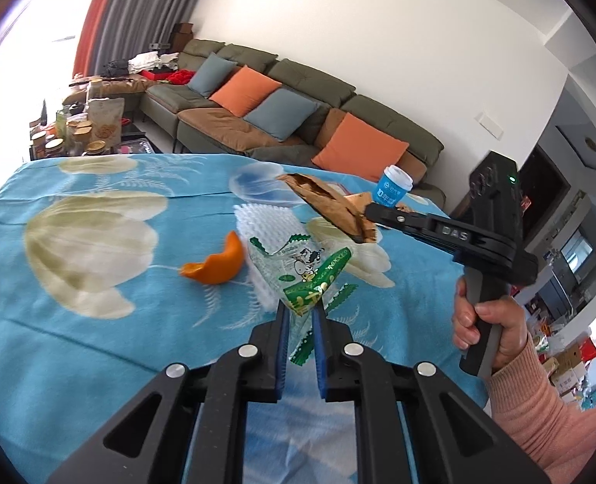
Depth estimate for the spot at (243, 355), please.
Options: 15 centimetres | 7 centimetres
7 centimetres
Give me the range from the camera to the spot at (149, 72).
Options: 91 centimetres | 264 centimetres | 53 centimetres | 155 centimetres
155 centimetres
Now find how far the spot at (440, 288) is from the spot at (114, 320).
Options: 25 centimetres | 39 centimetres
39 centimetres
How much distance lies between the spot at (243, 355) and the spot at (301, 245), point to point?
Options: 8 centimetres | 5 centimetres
8 centimetres
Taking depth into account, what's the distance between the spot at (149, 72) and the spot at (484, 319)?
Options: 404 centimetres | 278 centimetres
278 centimetres
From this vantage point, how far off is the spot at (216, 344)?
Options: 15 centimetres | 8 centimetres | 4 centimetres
15 centimetres
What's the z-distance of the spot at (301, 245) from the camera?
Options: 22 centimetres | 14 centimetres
14 centimetres
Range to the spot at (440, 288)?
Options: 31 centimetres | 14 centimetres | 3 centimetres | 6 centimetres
31 centimetres
